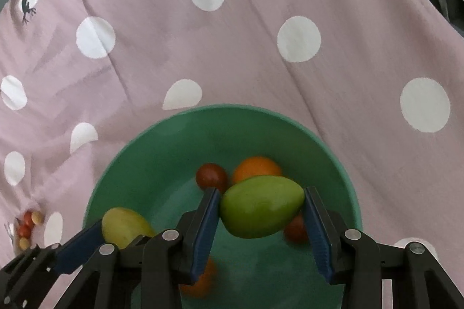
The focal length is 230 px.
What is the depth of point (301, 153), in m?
0.171
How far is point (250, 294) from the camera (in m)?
0.157
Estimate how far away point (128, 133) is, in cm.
30.8
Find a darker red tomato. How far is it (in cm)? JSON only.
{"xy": [211, 174], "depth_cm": 20.8}
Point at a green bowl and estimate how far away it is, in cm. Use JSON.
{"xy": [270, 304], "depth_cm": 14.6}
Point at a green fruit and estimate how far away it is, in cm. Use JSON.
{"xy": [258, 207], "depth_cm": 10.3}
